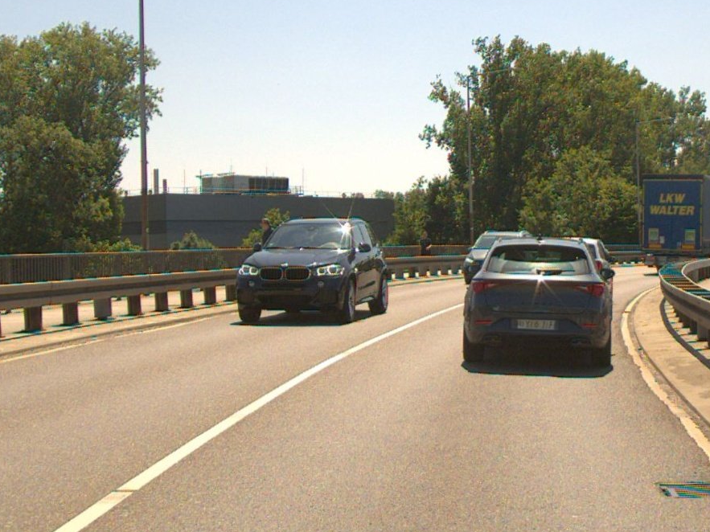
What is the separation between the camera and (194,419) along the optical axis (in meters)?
10.6

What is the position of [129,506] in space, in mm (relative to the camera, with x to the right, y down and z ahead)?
(-1210, 1234, 7169)

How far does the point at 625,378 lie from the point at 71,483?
7.58m

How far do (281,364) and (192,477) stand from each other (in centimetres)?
723

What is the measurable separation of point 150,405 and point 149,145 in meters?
20.1

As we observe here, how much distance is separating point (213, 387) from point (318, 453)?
3917 mm

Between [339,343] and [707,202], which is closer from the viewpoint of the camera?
[339,343]

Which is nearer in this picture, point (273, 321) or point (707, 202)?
point (273, 321)

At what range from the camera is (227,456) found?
28.9ft

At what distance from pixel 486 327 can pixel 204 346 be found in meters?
5.00

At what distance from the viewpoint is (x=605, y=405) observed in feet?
38.5

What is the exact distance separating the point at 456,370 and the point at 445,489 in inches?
259

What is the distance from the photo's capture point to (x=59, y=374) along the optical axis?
14125 mm

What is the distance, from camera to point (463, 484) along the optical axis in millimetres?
7878

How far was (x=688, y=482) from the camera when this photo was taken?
316 inches

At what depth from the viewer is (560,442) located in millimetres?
9483

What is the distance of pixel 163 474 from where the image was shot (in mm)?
8109

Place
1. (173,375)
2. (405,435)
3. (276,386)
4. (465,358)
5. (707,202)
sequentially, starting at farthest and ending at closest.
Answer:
(707,202)
(465,358)
(173,375)
(276,386)
(405,435)

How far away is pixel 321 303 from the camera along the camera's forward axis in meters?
22.1

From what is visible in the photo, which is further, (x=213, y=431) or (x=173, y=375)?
(x=173, y=375)

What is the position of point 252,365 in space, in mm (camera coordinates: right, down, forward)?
(-1158, 1077, 15055)

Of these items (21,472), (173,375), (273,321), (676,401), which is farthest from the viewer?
(273,321)

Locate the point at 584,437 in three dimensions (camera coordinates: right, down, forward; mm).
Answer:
(1728, 1236, 9751)
